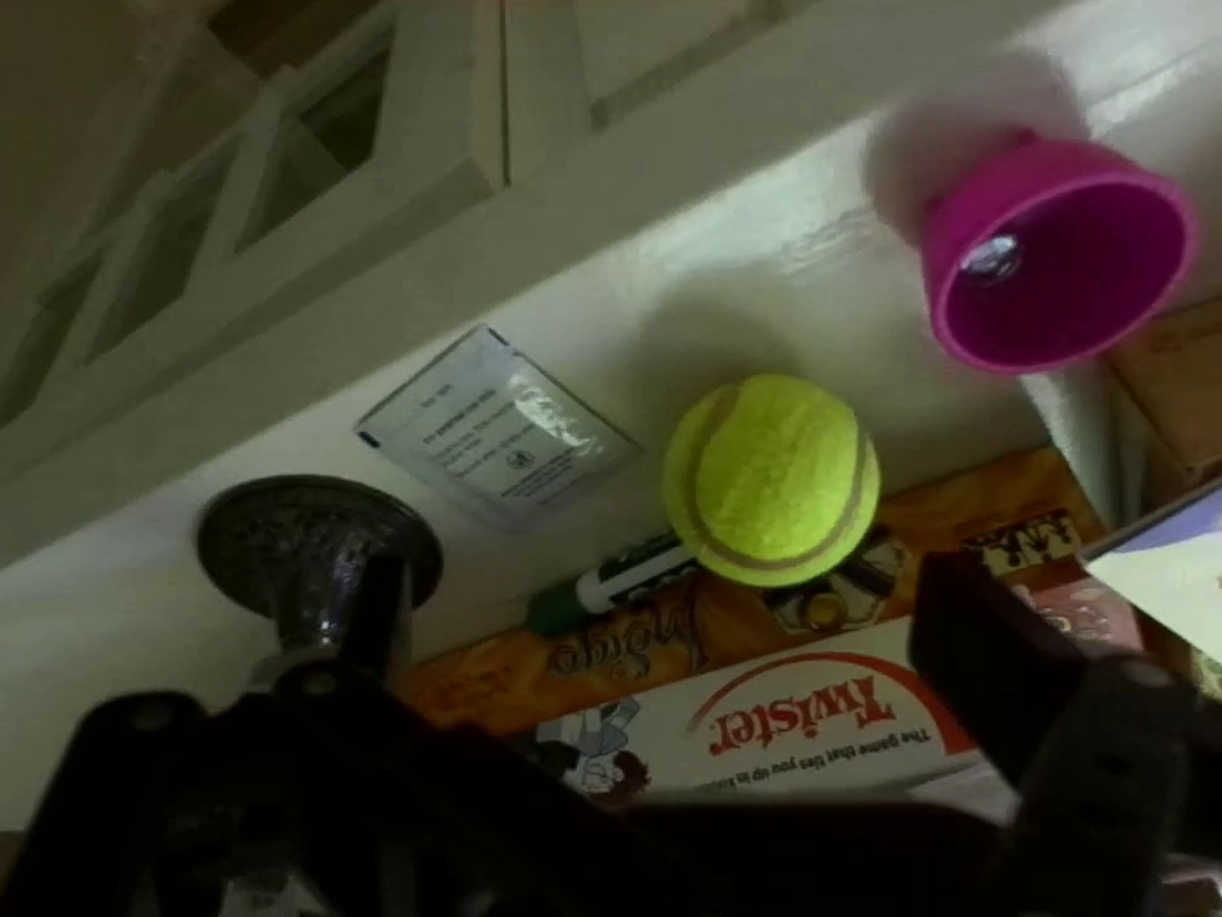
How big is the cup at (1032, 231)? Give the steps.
True span ≈ 5.9 cm
Endpoints: (979, 159), (1116, 343)
Span in the image = √((1116 - 979)² + (343 - 159)²) = 229 px
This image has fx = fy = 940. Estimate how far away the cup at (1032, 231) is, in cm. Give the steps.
Depth = focal length · true span / span in the image = 940 · 5.9 / 229 = 24.2 cm
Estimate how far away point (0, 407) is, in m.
0.62
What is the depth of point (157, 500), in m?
0.34
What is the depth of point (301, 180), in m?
0.52
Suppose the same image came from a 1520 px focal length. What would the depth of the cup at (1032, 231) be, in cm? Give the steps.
Depth = focal length · true span / span in the image = 1520 · 5.9 / 229 = 39.2 cm
